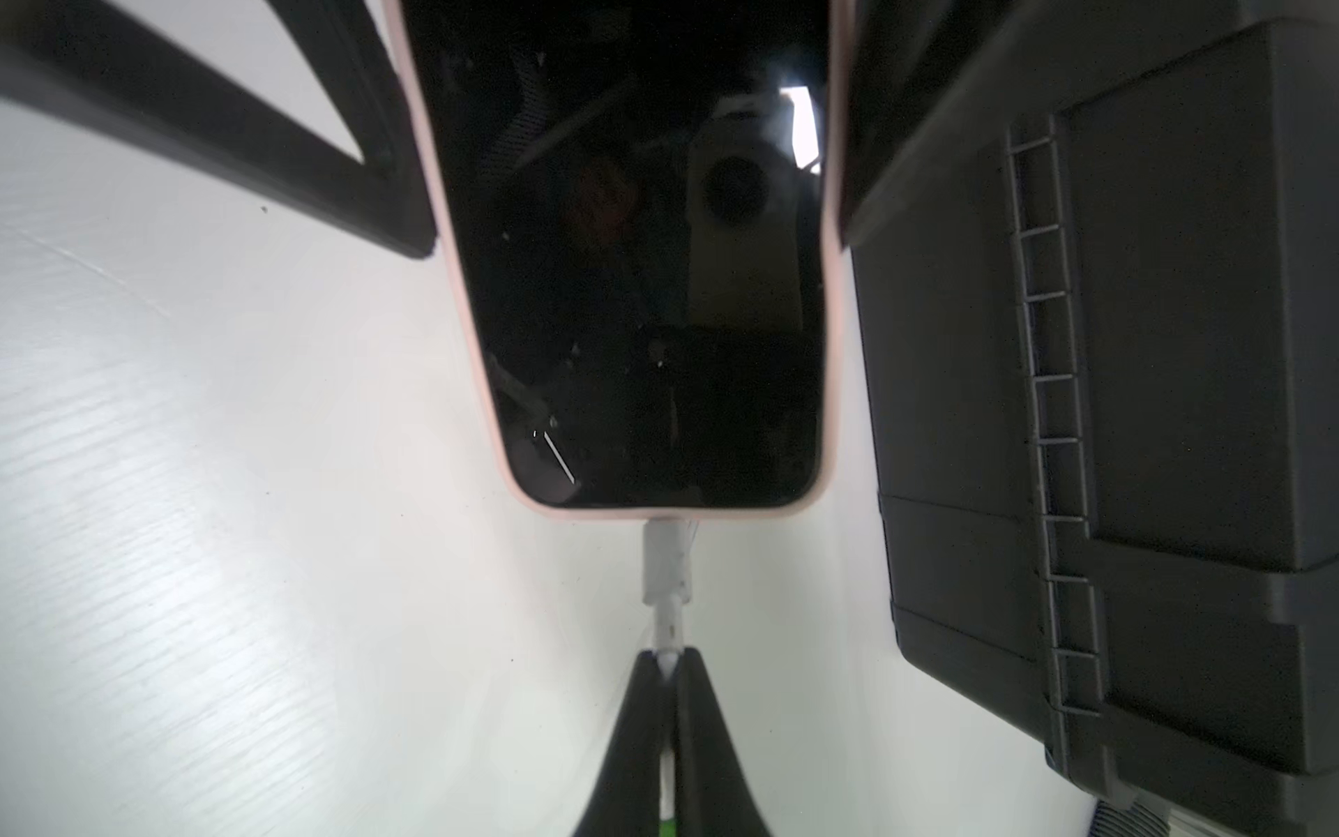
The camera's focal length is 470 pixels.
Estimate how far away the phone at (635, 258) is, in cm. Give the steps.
Real size ≈ 6.8 cm
Opposite edges: (445, 258), (838, 258)
Size in pixels = 838 - 445 = 393 px
Distance from the camera = focal length * real size / size in pixels = 470 * 6.8 / 393 = 8.1 cm
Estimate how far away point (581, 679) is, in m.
0.215
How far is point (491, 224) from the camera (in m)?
0.082
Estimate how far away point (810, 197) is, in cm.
7.9
